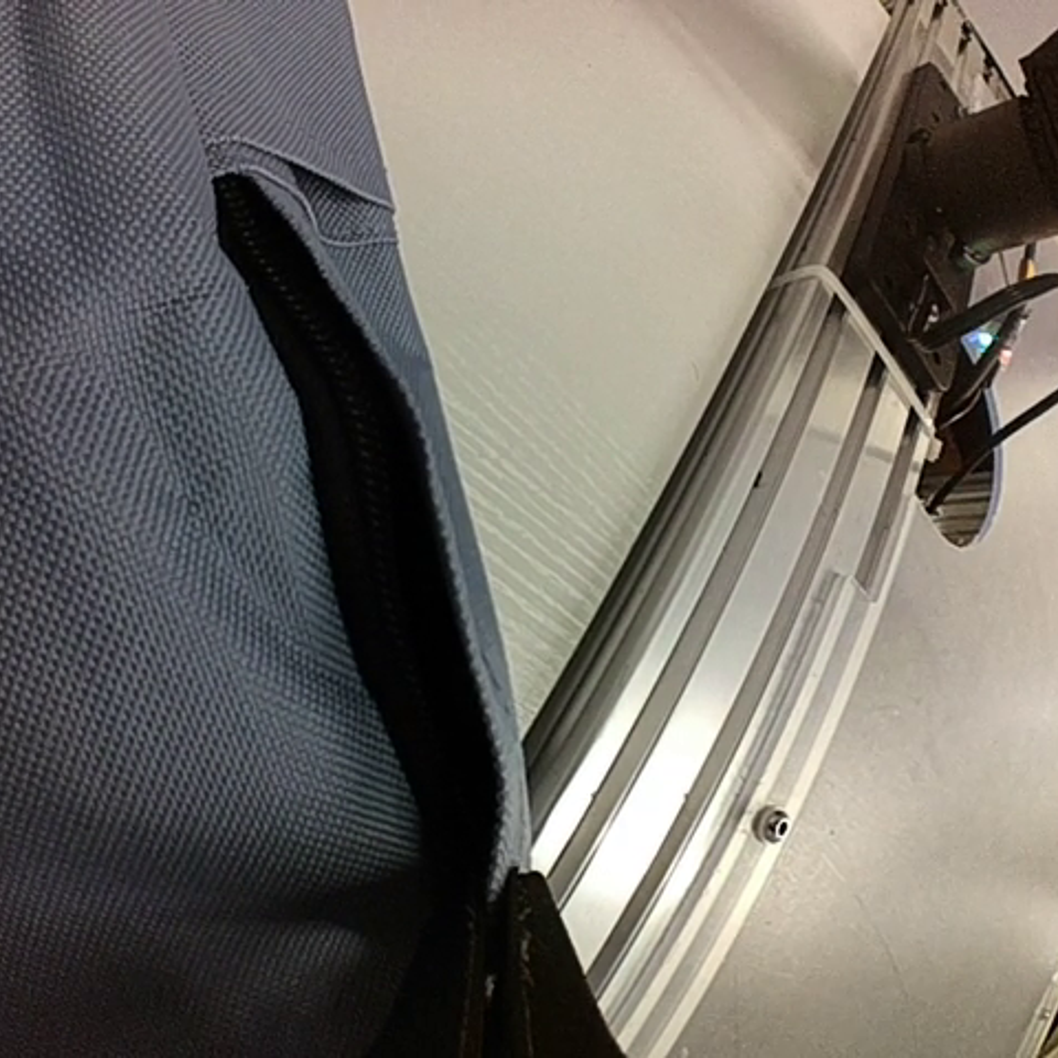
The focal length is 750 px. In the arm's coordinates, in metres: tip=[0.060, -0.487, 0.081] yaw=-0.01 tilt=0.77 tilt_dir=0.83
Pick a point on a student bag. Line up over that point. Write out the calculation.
Student bag: pixel (82, 552)
Spot straight below the gripper: (333, 783)
Error right in the image ≈ -0.052 m
Error up in the image ≈ 0.045 m
Image right, in the arm's axes = (cos(yaw), sin(yaw)) = (cos(-0.01), sin(-0.01)) = (1.000, -0.010)
Image up, in the arm's axes = (-sin(yaw), cos(yaw)) = (0.010, 1.000)
Move = error right * image right + error up * image up = -0.052 * (1.000, -0.010) + 0.045 * (0.010, 1.000) = (-0.052, 0.046) m
Goal = tip + move = (0.060, -0.487) + (-0.052, 0.046) = (0.008, -0.441) m
Distance to move = sqrt((-0.052)^2 + 0.046^2) = 0.069 m
Lined up before moving (within 0.02 m)? 0.069 >= 0.02, so no
